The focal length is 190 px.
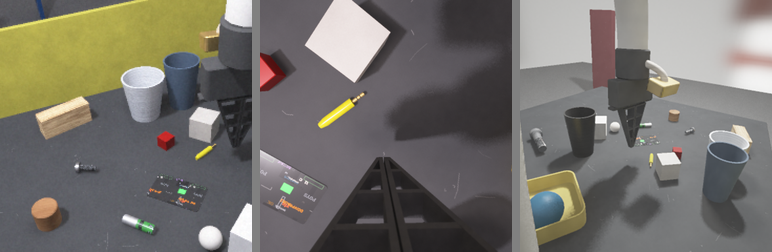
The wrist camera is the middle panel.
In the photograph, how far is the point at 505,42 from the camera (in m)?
0.19

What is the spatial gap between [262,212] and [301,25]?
19.6cm

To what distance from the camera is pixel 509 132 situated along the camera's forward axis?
8.27 inches

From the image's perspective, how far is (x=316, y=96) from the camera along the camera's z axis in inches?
7.16

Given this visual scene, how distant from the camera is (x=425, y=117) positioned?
7.78 inches

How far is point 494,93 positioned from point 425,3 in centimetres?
10.7

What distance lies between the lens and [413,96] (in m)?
0.19

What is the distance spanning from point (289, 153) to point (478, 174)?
200 millimetres

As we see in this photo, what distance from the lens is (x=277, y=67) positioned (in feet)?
0.55

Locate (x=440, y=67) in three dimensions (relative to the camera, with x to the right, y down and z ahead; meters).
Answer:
(0.051, -0.056, 0.189)

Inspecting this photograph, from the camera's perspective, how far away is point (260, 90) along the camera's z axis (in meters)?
0.16

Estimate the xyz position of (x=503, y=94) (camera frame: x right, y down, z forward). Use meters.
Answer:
(0.114, -0.031, 0.201)

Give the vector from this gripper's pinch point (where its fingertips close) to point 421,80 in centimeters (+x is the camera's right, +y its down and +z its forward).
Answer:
(3.6, -7.3, 3.3)

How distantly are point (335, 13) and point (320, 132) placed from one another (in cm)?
10.6

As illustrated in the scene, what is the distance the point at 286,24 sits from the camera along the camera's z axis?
0.545 feet

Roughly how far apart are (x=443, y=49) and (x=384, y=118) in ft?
0.28

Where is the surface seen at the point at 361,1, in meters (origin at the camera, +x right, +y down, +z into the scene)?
(-0.022, -0.109, 0.169)

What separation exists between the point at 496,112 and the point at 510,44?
6.4 centimetres

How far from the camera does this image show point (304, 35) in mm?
170
